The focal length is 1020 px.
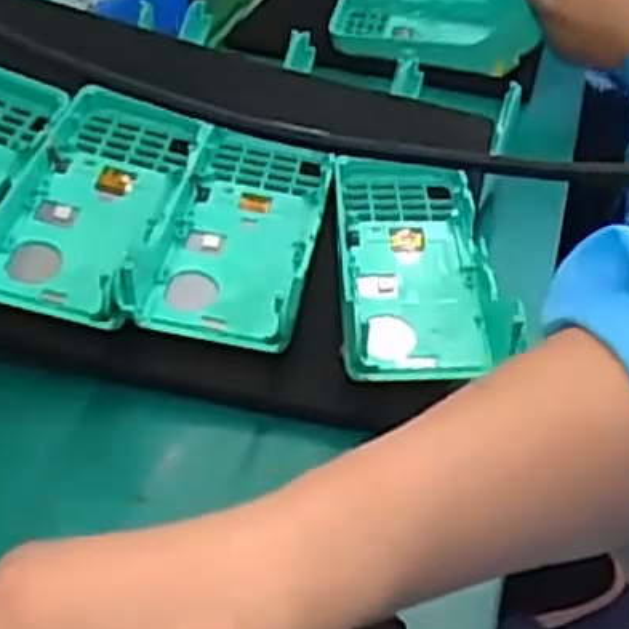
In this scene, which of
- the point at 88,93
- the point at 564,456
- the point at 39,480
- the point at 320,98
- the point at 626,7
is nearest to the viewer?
the point at 564,456

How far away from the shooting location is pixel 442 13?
828mm

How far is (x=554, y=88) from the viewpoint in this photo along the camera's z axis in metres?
0.781

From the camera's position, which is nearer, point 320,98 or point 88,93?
point 88,93

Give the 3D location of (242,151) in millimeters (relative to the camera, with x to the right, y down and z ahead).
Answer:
(-40, -92, 580)

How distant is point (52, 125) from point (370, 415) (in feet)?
0.767

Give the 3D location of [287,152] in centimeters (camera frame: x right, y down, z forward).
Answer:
(-1.5, -9.2, 58.2)

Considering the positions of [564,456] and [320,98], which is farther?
[320,98]

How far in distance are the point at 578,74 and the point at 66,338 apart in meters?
0.469

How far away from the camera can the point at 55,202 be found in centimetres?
54.0

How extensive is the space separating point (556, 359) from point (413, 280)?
189 millimetres

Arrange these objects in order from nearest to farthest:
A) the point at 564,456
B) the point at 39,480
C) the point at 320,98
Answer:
the point at 564,456 → the point at 39,480 → the point at 320,98

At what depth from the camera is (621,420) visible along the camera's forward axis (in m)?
0.319

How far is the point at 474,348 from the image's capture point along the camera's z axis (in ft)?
1.626

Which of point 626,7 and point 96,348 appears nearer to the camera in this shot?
point 96,348

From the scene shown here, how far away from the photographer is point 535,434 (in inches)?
12.39

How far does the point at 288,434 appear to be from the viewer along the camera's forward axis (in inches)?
19.11

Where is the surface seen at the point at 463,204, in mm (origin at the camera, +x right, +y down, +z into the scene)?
(83, -62, 565)

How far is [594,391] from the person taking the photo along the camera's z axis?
1.065ft

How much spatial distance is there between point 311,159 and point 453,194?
8.4 cm

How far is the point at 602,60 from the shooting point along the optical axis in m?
0.771

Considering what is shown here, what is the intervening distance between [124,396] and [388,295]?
13.8cm
